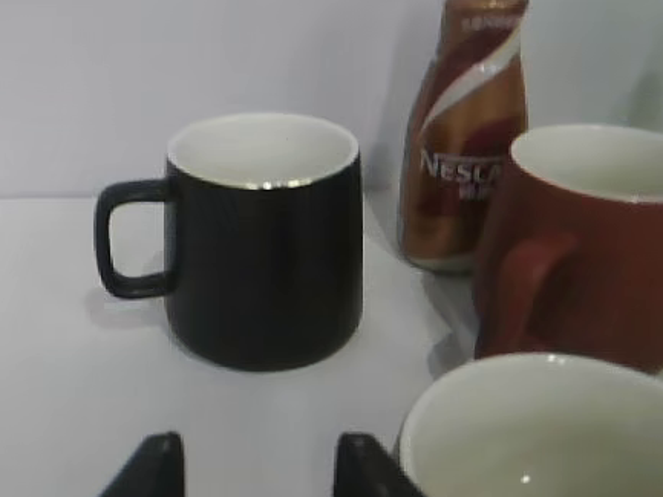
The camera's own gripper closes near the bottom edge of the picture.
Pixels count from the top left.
[INFO] the white cup at 581,468 depth value (cm): 19.3
[INFO] lateral correction for the handle at 144,190: left
[INFO] L/R of the white cup at 581,468 w.r.t. gripper: right
[INFO] end effector tip to the mug at 258,285 distance (cm): 17.8
[INFO] the handle at 144,190 ahead of fingertips along the approach axis (cm): 20.0
